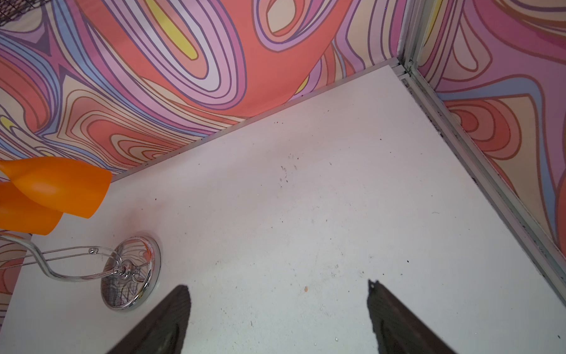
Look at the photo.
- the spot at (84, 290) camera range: 49.0 centimeters
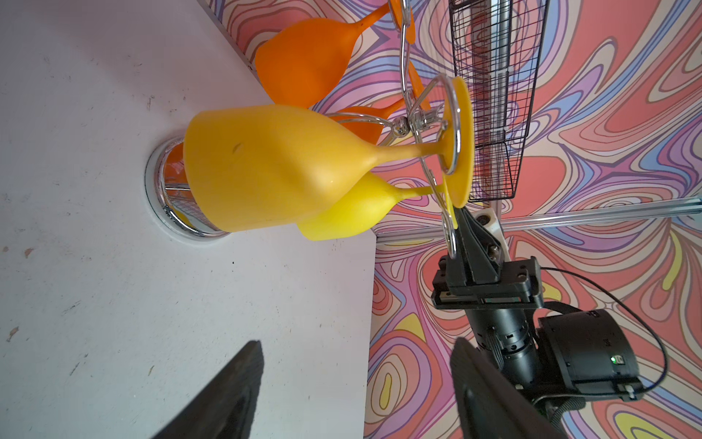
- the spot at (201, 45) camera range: 40.7 centimeters
